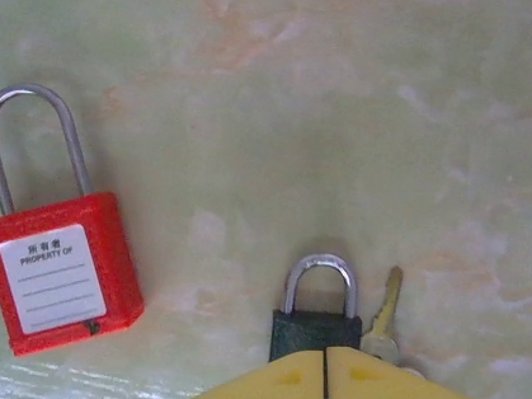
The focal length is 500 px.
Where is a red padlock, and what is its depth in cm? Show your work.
Pixel: (60, 258)
Endpoints: (12, 86), (79, 339)
Size in the image = sqrt((79 - 12)^2 + (339 - 86)^2) = 262 px
Actual size ≈ 8.7 cm
Distance = focal length * actual size / size in the image = 500 * 8.7 / 262 = 16.6 cm
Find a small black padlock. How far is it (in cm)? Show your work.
Pixel: (300, 331)
Endpoints: (279, 309), (356, 300)
Size in the image = sqrt((356 - 279)^2 + (309 - 300)^2) = 78 px
Actual size ≈ 2.8 cm
Distance = focal length * actual size / size in the image = 500 * 2.8 / 78 = 17.9 cm
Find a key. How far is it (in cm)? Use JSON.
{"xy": [379, 343], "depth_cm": 18.3}
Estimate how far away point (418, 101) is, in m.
0.183
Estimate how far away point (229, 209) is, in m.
0.179
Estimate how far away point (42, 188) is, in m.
0.174
